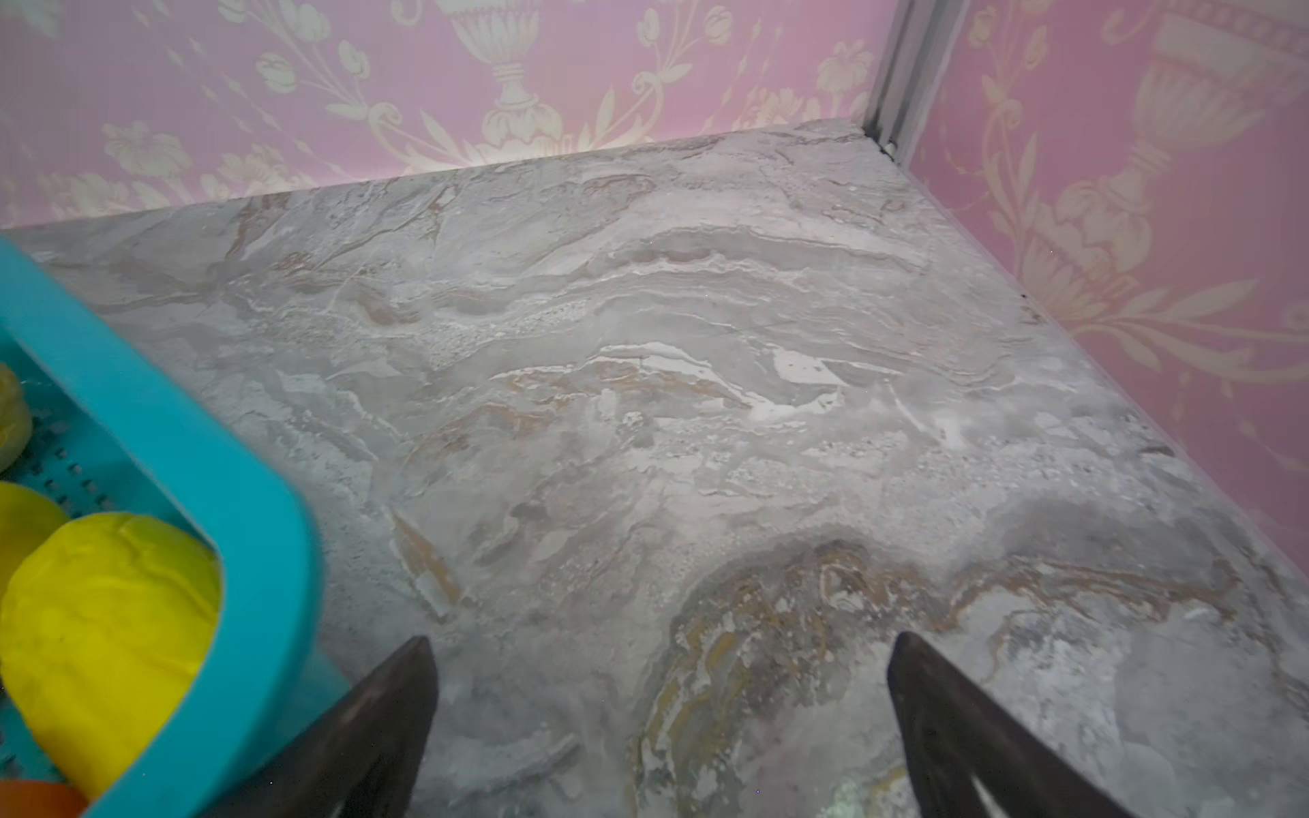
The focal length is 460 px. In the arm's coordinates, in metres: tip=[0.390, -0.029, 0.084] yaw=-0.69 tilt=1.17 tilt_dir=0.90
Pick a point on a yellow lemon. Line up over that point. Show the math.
Yellow lemon: at (111, 603)
Spot straight below the gripper: (661, 716)
Offset right in the image ≈ -0.149 m
Offset up in the image ≈ 0.020 m
Image right, in the arm's axes = (cos(yaw), sin(yaw)) = (cos(-0.69), sin(-0.69)) = (0.771, -0.637)
Image up, in the arm's axes = (-sin(yaw), cos(yaw)) = (0.637, 0.771)
Move = offset right × image right + offset up × image up = -0.149 × (0.771, -0.637) + 0.020 × (0.637, 0.771) = (-0.102, 0.110) m
Target = tip + move = (0.390, -0.029) + (-0.102, 0.110) = (0.288, 0.081) m
Distance to move = √((-0.102)² + 0.110²) = 0.150 m
Lined up already (within 0.02 m)? 0.150 ≥ 0.02, so no
